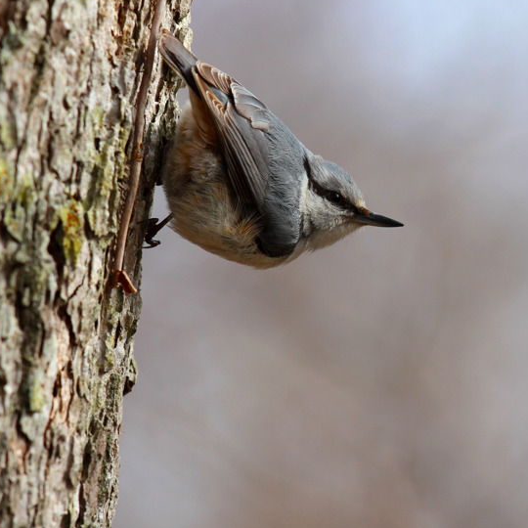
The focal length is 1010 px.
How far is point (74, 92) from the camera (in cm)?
29.9
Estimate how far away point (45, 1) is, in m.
0.288
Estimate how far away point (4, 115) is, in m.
0.281
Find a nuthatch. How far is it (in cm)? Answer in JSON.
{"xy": [250, 176], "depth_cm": 42.7}
